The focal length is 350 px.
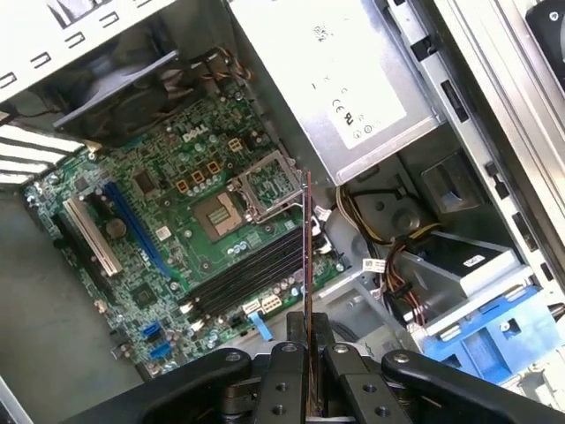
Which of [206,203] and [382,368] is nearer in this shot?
[382,368]

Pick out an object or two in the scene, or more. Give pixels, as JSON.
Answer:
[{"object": "ram", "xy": [307, 255]}]

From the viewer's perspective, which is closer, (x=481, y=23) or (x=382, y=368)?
(x=382, y=368)

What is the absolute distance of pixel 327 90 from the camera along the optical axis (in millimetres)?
214

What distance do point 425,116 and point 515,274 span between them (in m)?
0.115

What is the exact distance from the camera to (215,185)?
0.355 metres

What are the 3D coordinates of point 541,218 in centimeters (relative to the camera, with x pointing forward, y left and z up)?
(20.8, -15.6, -0.2)

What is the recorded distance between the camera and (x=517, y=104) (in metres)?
0.200

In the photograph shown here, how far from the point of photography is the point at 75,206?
340 millimetres

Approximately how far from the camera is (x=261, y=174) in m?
0.355

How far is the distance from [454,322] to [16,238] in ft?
1.214

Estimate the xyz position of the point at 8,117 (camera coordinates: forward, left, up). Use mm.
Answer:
(215, 171, 61)

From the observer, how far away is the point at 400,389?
10.0cm

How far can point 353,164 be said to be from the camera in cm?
21.7

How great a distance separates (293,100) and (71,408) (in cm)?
28.8

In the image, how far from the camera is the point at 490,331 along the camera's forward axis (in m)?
0.214

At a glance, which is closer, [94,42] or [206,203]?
[94,42]

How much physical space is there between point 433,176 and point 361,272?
0.569 ft
